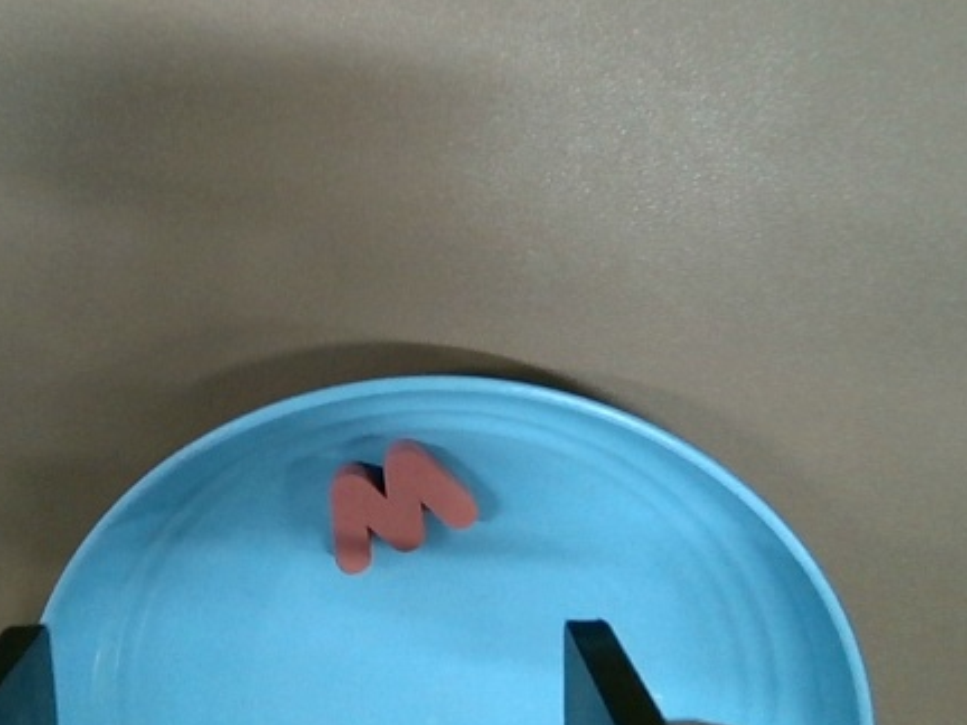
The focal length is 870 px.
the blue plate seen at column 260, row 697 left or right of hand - Left.
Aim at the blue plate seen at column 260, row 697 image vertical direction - Down.
